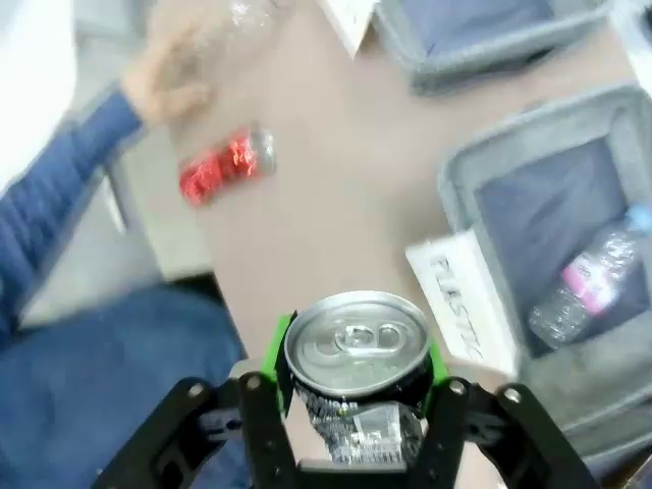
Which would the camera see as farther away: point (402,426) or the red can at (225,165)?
red can at (225,165)

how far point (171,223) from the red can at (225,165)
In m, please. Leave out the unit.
1.364

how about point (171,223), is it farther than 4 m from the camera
No.

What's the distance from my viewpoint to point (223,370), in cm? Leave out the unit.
50.4

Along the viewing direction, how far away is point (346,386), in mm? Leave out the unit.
115

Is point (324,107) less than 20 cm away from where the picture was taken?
No.

